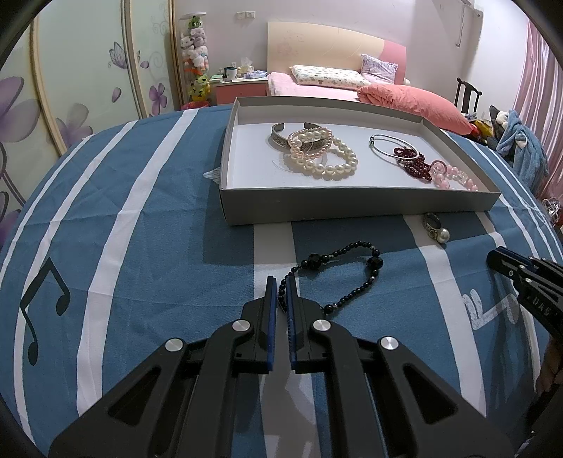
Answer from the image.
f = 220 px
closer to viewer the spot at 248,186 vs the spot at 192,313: spot at 192,313
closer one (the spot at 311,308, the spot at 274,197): spot at 311,308
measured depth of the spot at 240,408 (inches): 3.2
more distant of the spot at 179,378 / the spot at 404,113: spot at 404,113
